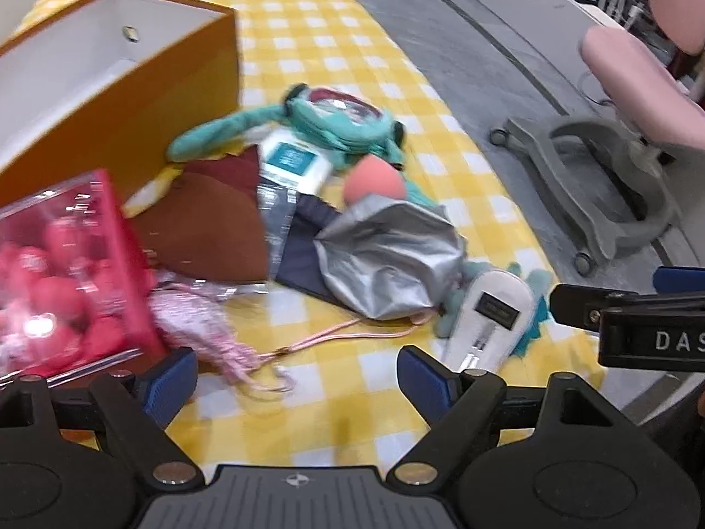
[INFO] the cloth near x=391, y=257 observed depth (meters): 0.289
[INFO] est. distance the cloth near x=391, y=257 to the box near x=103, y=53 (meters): 0.434
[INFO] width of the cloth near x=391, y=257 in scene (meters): 0.106
